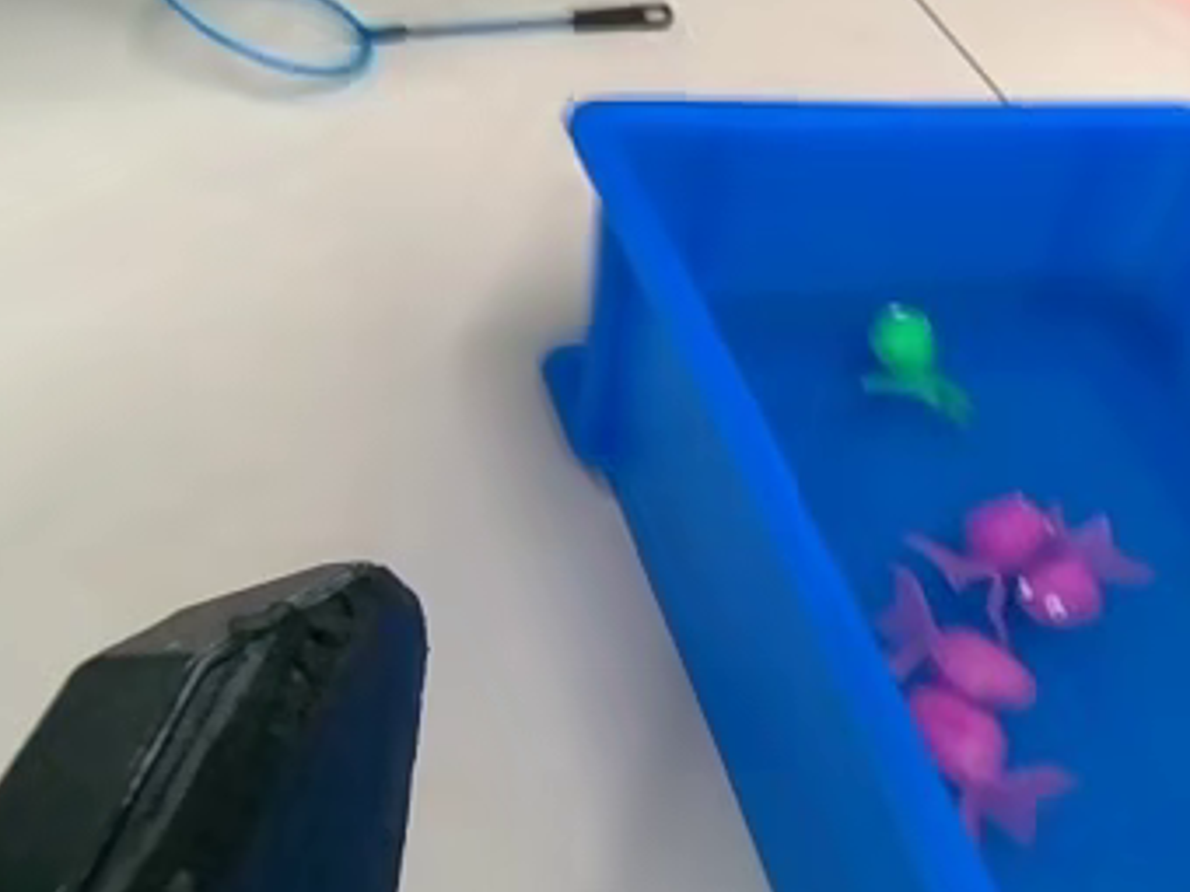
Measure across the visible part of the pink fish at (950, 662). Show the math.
Real span ≈ 3.7 cm
Endpoints: (886, 609), (1007, 709)
Span in the image = √((1007 − 886)² + (709 − 609)²) = 157 px
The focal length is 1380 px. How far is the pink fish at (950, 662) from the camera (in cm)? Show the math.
Distance from the camera = focal length × real span ÷ span in the image = 1380 × 3.7 ÷ 157 = 32.5 cm
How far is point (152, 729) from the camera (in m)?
0.066
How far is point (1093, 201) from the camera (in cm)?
38.3
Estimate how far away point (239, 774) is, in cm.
6.6
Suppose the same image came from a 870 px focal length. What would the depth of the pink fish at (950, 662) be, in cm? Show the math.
Distance from the camera = focal length × real span ÷ span in the image = 870 × 3.7 ÷ 157 = 20.5 cm
